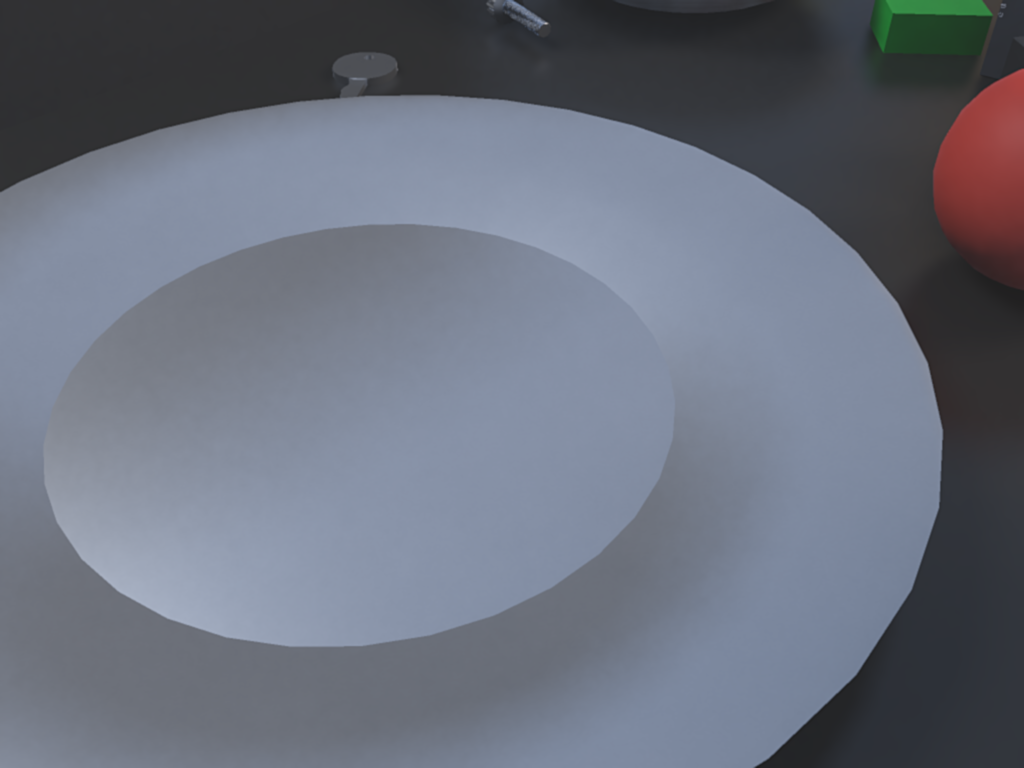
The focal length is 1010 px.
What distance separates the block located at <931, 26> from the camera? As far as I can tell, the block located at <931, 26> is 38.6 cm from the camera.
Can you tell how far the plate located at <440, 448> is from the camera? The plate located at <440, 448> sits 22.3 cm from the camera.
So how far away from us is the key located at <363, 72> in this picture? From the lens, the key located at <363, 72> is about 37.5 cm away.
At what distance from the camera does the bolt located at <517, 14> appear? The range from the camera to the bolt located at <517, 14> is 40.4 cm.
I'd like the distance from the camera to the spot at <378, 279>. The distance from the camera to the spot at <378, 279> is 27.2 cm.
